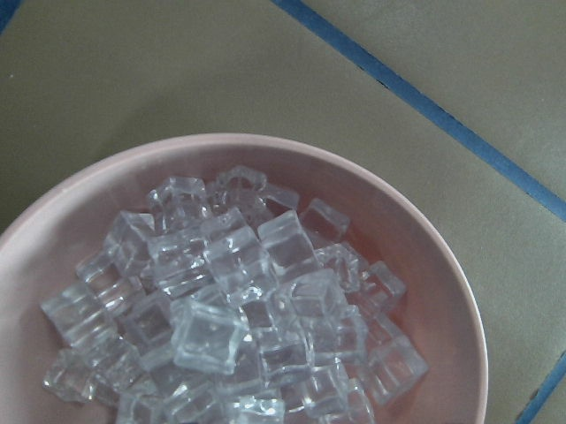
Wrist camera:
For a two-finger grasp, how wide is the ice located at 325,224?
Options: 4.8 cm | 2.4 cm
2.4 cm

